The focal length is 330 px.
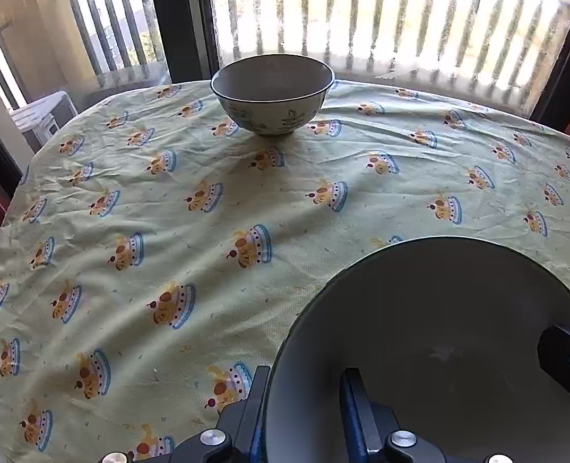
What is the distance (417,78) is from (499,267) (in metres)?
2.159

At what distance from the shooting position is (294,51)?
1854mm

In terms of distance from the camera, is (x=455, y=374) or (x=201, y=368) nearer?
(x=455, y=374)

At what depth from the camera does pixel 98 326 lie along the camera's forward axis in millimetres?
223

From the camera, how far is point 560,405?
3.04 inches

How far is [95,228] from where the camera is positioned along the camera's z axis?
286mm

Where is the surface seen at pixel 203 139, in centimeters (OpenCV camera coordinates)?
(-9.3, -10.7, 35.7)

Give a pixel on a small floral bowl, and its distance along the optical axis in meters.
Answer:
[273, 93], 0.355 meters

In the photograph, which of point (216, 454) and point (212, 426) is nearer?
point (216, 454)

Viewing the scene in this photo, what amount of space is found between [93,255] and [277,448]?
267 mm

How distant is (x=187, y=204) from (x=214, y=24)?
0.472 meters

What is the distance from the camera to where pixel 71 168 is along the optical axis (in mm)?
352

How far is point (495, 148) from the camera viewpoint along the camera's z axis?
351mm

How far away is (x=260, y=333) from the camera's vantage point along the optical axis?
217 mm

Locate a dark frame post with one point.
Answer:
(180, 0)

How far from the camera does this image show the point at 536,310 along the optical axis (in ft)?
0.306

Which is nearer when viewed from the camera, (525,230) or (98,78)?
(525,230)

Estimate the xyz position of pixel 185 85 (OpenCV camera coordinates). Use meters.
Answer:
(-0.152, -0.229, 0.452)

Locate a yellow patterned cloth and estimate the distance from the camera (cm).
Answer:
[196,217], 28.7 cm

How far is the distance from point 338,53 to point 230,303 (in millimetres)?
2019
